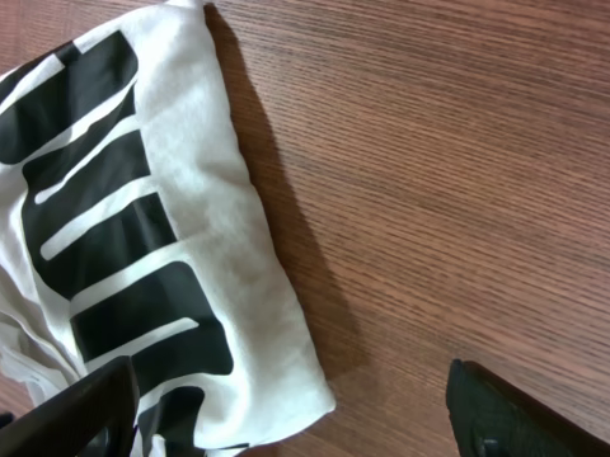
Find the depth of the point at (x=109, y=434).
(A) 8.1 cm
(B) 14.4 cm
(A)
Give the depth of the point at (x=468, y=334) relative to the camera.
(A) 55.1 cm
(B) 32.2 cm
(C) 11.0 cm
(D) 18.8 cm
(D)
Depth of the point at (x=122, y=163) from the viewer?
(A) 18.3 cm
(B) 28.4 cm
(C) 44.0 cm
(A)
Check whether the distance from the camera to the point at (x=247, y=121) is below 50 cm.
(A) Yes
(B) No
(A)
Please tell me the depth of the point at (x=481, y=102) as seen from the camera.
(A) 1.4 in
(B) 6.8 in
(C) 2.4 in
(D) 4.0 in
(B)
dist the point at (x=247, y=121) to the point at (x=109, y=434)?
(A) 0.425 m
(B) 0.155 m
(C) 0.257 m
(B)
